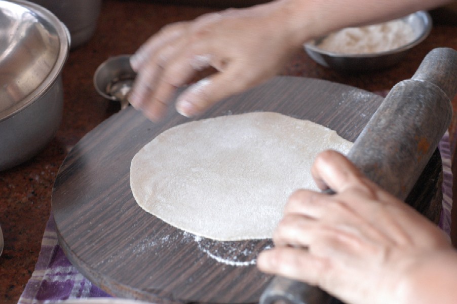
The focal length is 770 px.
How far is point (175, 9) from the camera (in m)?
0.96
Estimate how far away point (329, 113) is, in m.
0.69
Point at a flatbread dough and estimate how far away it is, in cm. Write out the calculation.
Position in the image: (229, 173)
Opposite edges: (133, 194), (352, 144)
Size in the image = √((352 - 133)² + (194 - 144)²) = 225 px
Actual size ≈ 18.8 cm
Distance from the camera = focal length × actual size / size in the image = 770 × 18.8 / 225 = 64.3 cm
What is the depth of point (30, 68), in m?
0.66
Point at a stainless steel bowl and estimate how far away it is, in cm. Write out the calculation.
Position in the image: (371, 58)
Opposite edges: (315, 61), (429, 33)
Size in the image = √((429 - 315)² + (61 - 33)²) = 117 px
Actual size ≈ 11.9 cm
Distance from the camera = focal length × actual size / size in the image = 770 × 11.9 / 117 = 78.3 cm
